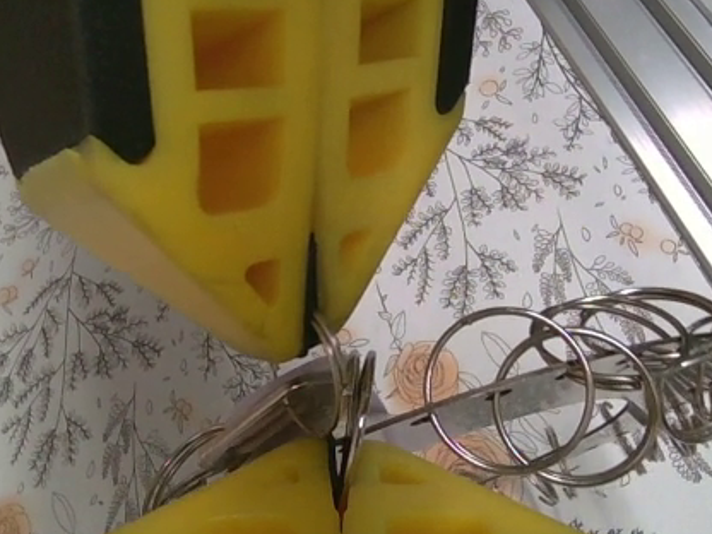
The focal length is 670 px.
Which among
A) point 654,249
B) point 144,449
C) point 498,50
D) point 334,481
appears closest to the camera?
point 334,481

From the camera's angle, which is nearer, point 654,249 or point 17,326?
point 654,249

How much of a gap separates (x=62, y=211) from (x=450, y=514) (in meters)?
0.054

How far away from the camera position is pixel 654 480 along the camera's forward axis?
0.771 ft

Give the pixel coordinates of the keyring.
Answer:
(579, 385)

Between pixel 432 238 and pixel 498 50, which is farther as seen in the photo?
pixel 498 50

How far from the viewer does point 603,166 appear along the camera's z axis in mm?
283

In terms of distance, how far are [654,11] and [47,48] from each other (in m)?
0.314

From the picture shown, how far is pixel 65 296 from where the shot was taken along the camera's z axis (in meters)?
0.336

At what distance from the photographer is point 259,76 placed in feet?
0.228

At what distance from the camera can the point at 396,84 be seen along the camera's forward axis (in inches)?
3.13

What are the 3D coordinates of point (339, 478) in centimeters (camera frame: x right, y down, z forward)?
(-0.2, 2.5, 8.1)

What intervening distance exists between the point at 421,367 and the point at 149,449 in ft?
0.408

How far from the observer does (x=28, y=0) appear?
59mm

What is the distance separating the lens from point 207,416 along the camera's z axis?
289mm

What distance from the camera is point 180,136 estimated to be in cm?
6.3

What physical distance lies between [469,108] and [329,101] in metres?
0.251

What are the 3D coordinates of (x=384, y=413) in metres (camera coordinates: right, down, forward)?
(0.011, 0.057, 0.268)
